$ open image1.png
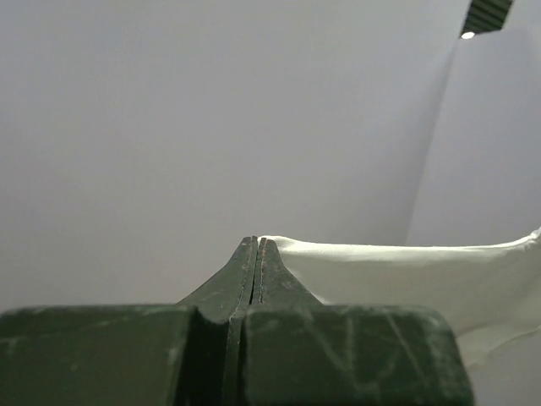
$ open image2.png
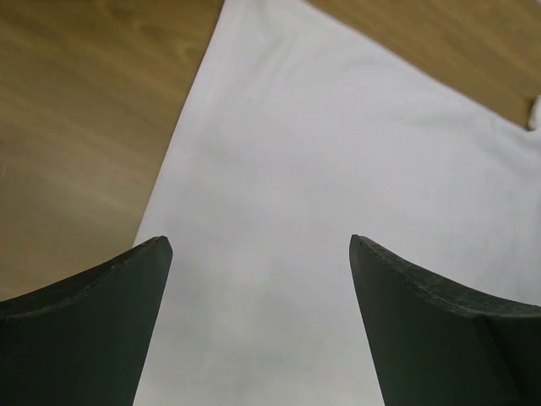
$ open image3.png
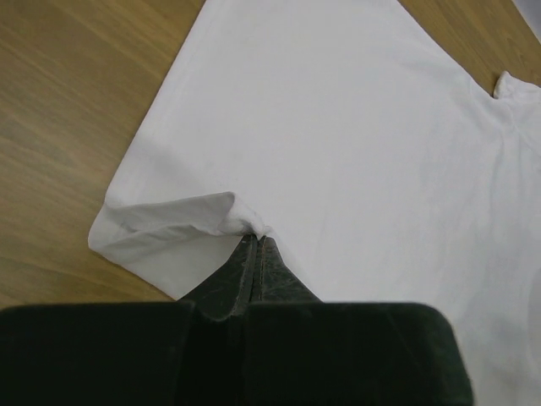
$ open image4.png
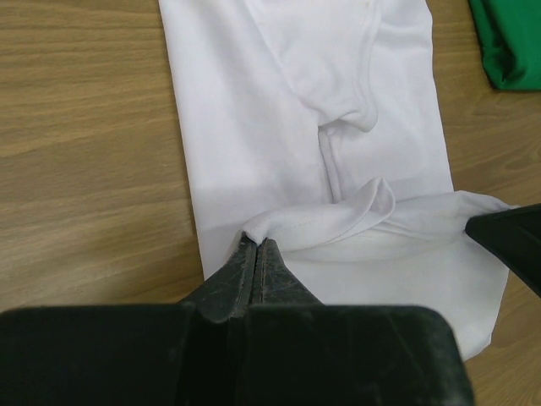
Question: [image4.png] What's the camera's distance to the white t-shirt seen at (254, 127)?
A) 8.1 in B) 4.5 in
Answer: A

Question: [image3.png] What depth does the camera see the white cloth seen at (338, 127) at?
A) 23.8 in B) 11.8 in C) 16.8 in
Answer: B

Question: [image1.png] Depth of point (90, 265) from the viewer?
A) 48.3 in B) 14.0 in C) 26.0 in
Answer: C

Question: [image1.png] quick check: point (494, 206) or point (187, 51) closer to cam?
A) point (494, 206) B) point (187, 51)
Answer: B

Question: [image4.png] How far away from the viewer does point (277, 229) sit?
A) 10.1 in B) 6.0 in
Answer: B

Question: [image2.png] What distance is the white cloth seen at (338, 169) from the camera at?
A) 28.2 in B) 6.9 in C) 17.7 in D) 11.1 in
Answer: D

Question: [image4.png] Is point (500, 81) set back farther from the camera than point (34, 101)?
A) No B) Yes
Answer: B

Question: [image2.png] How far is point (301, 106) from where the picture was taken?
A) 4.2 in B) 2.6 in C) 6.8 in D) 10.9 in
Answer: D

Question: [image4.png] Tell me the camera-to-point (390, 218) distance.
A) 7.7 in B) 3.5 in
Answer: A

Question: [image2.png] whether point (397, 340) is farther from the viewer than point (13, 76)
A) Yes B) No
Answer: B

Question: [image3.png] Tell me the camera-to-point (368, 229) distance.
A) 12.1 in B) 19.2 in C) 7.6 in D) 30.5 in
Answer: A

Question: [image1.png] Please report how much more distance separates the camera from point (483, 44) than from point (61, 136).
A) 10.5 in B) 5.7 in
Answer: A

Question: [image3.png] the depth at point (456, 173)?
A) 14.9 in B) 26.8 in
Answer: A

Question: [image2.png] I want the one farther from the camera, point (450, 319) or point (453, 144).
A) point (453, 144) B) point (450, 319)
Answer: A

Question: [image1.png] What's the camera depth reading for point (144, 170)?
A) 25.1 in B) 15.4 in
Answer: A

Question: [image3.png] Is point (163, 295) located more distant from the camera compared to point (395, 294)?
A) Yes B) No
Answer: B

